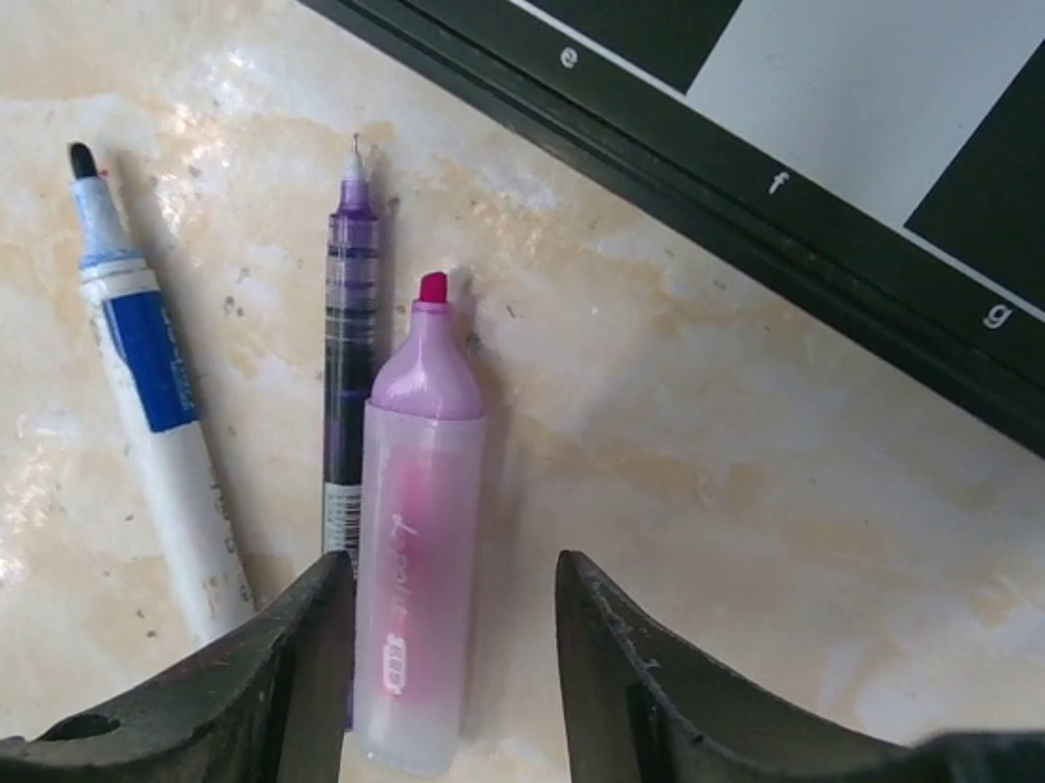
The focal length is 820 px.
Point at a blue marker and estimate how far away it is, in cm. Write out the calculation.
Location: (141, 361)
Opposite edges: (117, 399), (186, 379)
Apparent size = √((186 - 117)² + (399 - 379)²) = 72 px
Physical size ≈ 1.4 cm
Distance from the camera = focal length × physical size / apparent size = 820 × 1.4 / 72 = 15.9 cm
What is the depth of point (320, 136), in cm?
15.3
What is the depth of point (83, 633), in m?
0.204
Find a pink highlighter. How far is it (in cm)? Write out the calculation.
Location: (425, 404)
Opposite edges: (360, 520), (477, 526)
Apparent size = √((477 - 360)² + (526 - 520)²) = 117 px
Physical size ≈ 2.3 cm
Distance from the camera = focal length × physical size / apparent size = 820 × 2.3 / 117 = 16.1 cm
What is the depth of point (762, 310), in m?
0.140
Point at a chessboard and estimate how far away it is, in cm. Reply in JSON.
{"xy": [972, 168], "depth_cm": 10.9}
